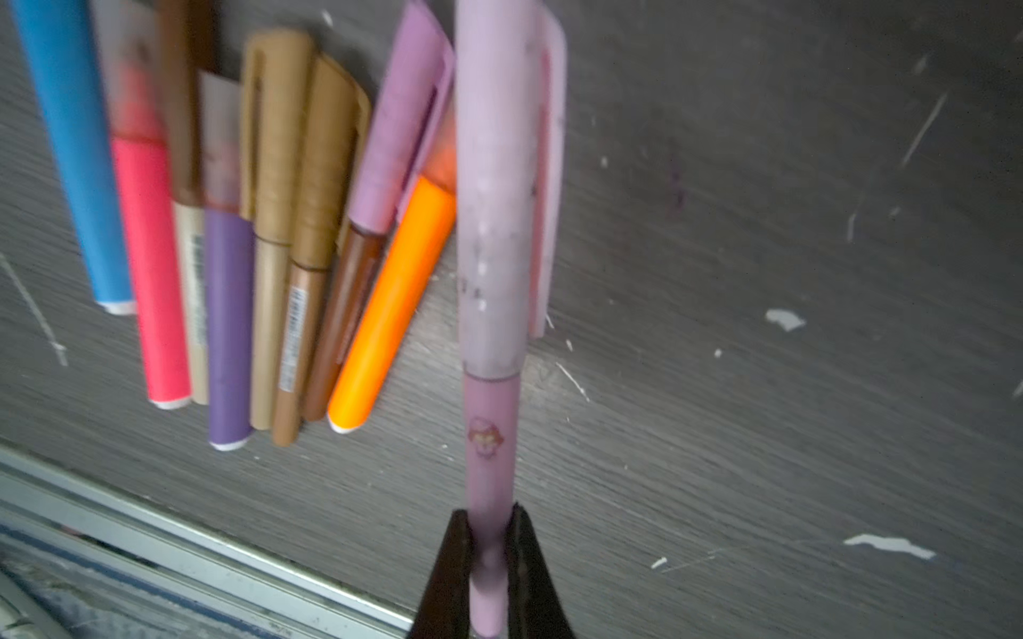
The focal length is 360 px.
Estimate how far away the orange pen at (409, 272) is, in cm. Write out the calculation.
Real size ≈ 1.6 cm
Edges: (384, 262), (429, 280)
Size in the image = √((429 - 384)² + (280 - 262)²) = 48 px
Depth = focal length × real size / size in the image = 360 × 1.6 / 48 = 12.0 cm
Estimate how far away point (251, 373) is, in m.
0.143
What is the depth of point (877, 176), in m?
0.104
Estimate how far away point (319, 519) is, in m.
0.180
